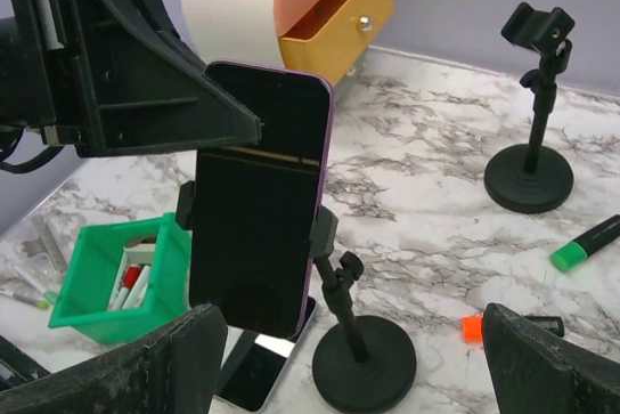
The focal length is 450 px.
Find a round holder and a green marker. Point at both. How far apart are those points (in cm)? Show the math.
Round holder: at (368, 388), depth ~ 46.3 cm
Green marker: at (604, 234), depth ~ 51.9 cm
Offset in the image plane ~ 32.0 cm
Depth offset = 51.9 - 46.3 = 5.6 cm
Distance = sqrt(offset in the image plane**2 + depth offset**2) = sqrt(32.0**2 + 5.6**2) = 32.5 cm
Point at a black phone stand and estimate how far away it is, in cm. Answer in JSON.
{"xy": [362, 363], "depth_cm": 47.4}
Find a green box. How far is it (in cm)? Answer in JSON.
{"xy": [82, 303], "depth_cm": 53.4}
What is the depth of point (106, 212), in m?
0.69
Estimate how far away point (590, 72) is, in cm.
66.3
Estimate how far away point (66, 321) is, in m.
0.49
